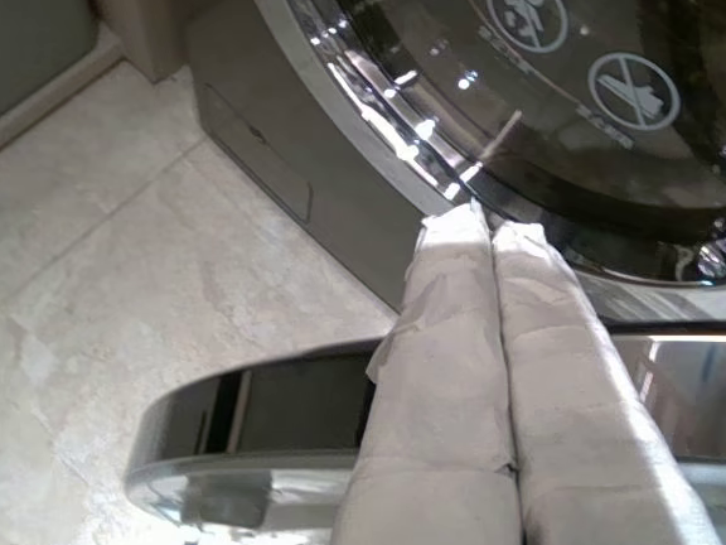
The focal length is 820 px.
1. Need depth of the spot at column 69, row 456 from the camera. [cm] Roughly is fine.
approximately 89 centimeters
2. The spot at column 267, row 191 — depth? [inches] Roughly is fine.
approximately 40 inches
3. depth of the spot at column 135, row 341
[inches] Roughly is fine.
approximately 37 inches
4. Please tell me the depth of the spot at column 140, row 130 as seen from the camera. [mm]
approximately 1032 millimeters
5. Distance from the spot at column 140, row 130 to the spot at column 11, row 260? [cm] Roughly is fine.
approximately 22 centimeters
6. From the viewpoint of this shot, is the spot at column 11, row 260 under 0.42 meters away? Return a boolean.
false
